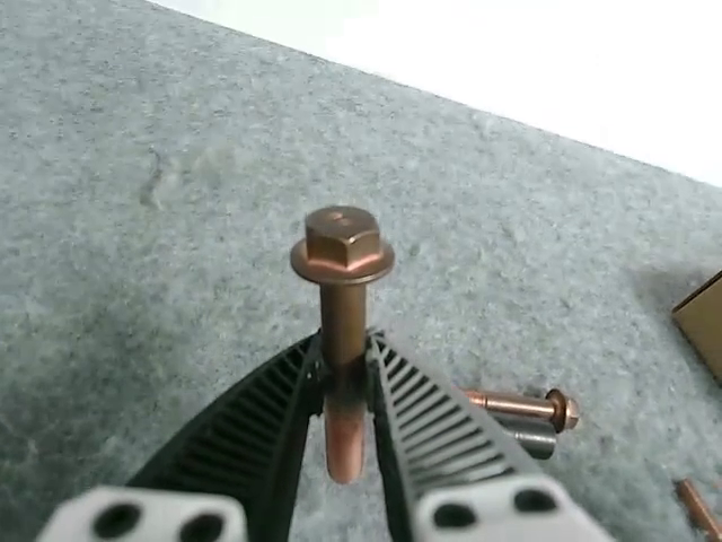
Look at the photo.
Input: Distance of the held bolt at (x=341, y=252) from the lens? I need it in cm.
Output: About 10.7 cm.
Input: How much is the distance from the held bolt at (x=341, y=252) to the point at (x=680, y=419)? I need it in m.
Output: About 0.251 m.
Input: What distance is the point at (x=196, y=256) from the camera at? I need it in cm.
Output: About 24.6 cm.
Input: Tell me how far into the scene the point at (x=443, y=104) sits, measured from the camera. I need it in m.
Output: About 0.427 m.
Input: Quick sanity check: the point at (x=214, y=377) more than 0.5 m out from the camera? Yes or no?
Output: No.
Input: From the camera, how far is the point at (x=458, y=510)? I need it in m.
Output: About 0.074 m.
